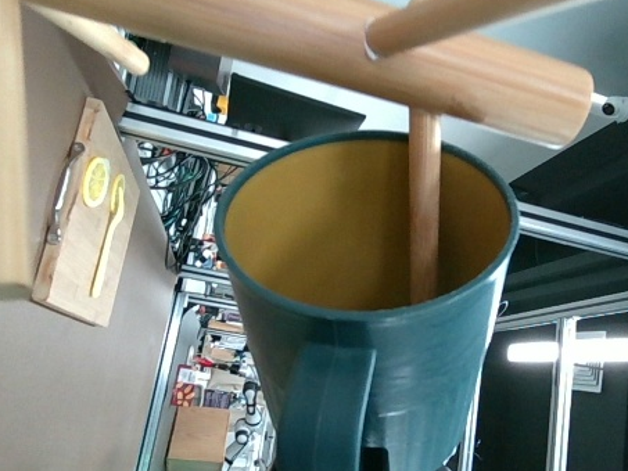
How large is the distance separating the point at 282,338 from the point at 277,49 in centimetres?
6.9

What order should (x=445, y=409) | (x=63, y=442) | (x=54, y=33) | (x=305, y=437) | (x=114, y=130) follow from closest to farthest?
1. (x=305, y=437)
2. (x=445, y=409)
3. (x=54, y=33)
4. (x=114, y=130)
5. (x=63, y=442)

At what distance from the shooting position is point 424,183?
0.486 feet

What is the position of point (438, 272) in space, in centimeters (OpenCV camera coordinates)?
(4.1, 1.2, 17.5)

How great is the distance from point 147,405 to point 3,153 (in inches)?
76.52

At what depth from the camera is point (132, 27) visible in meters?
0.135

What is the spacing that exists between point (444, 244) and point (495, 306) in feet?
0.133

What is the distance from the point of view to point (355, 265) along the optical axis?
0.184 meters

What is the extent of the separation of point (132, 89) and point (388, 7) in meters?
0.745

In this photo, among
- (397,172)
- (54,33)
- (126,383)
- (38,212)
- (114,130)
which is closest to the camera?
(397,172)

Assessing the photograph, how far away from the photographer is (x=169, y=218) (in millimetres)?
1500

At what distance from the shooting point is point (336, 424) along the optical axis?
10.7 cm

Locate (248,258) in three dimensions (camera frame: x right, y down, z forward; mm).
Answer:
(-18, 7, 156)

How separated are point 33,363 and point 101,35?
0.550 m

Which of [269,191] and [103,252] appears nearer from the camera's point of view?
[269,191]

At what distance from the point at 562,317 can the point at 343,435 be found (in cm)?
172.2

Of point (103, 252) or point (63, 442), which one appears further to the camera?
point (63, 442)

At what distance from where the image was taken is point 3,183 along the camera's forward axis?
112 mm

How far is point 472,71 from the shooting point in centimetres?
13.0

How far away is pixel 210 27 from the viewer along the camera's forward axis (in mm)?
131

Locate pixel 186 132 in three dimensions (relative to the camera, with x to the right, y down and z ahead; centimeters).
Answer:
(-17.9, -14.5, 79.4)

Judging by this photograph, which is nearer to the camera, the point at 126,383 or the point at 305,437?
the point at 305,437

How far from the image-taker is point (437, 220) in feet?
0.500
